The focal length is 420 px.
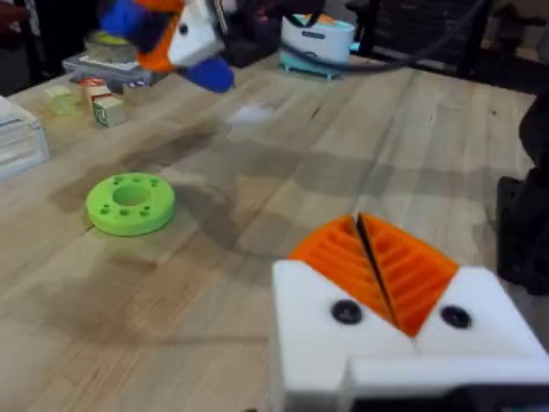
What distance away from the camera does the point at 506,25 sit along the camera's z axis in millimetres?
1735

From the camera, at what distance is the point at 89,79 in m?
0.624

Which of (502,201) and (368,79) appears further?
(368,79)

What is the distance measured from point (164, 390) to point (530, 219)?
1.281 feet

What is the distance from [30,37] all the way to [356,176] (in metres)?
2.696

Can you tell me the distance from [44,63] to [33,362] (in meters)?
2.819

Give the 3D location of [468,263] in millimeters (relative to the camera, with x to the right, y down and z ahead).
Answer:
(195, 58, 428)

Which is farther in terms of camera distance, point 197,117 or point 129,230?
point 197,117

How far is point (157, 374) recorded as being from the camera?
29.6 centimetres

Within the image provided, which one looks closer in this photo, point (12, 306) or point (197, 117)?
point (12, 306)

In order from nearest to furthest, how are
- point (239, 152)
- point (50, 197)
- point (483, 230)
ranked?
point (50, 197) < point (483, 230) < point (239, 152)

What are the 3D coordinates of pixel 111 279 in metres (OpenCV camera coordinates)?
(-0.144, 0.065, 0.361)

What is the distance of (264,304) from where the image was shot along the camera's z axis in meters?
0.358

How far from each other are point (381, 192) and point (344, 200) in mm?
53

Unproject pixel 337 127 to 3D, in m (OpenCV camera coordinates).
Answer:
(0.097, -0.120, 0.644)

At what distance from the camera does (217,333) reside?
12.97 inches

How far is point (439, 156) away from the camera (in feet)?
1.977

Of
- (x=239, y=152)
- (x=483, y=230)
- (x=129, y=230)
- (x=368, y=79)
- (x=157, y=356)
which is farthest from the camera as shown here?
(x=368, y=79)

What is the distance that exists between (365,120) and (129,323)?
49.0cm

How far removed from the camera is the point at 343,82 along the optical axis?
799 millimetres

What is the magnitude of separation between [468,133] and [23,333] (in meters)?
0.653

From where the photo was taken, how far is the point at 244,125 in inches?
24.43

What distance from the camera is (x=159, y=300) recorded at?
349 millimetres
